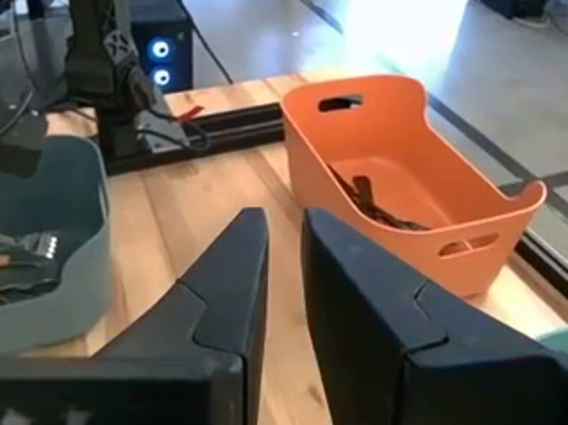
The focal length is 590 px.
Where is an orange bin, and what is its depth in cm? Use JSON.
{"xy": [359, 133], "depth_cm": 73.9}
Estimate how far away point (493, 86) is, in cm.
281.5
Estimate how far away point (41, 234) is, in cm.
63.8
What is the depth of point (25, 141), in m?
0.467
